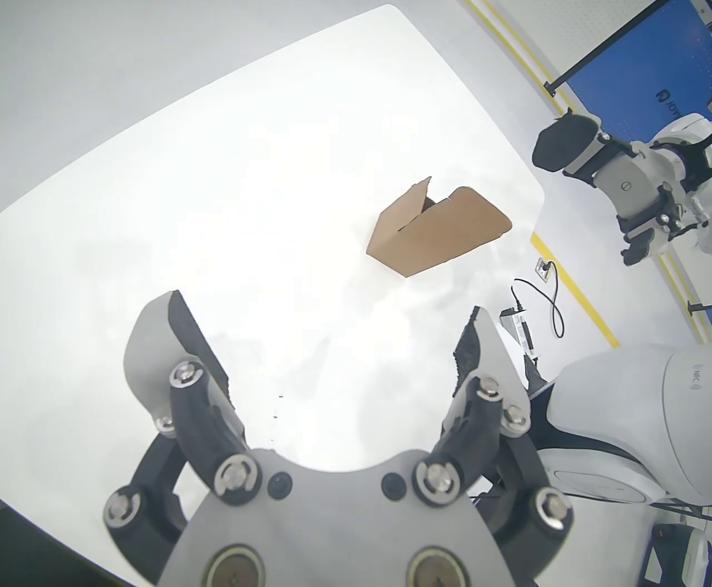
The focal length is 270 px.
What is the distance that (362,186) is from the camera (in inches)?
16.57

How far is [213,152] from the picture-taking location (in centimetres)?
32.6

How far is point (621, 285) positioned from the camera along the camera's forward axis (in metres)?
1.963

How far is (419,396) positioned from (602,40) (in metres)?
3.161

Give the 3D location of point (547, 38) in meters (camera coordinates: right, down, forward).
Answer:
(1.725, -2.169, 1.963)

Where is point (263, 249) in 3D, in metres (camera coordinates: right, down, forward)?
(-0.096, -0.061, 0.330)

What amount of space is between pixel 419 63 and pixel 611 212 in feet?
9.018

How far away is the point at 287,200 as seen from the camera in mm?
358

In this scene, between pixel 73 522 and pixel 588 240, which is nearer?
pixel 73 522

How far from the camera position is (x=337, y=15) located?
4.467 feet

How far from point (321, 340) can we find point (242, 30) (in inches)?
59.88

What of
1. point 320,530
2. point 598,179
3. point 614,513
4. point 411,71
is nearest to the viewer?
point 320,530

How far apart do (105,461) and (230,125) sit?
15.83 inches

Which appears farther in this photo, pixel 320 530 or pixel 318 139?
pixel 318 139

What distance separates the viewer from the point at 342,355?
13.77 inches

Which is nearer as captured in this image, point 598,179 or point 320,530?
point 320,530

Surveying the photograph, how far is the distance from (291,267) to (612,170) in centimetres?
35.2

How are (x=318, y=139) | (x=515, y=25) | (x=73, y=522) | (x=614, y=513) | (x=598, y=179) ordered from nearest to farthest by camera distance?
(x=73, y=522)
(x=598, y=179)
(x=318, y=139)
(x=614, y=513)
(x=515, y=25)

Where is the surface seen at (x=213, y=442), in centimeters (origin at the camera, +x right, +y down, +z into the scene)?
(-3.2, 3.7, 6.6)

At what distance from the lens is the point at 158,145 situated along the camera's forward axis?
298mm

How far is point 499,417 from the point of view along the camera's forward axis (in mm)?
75

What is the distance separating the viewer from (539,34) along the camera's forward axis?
197.9 cm

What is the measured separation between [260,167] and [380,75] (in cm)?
33.8
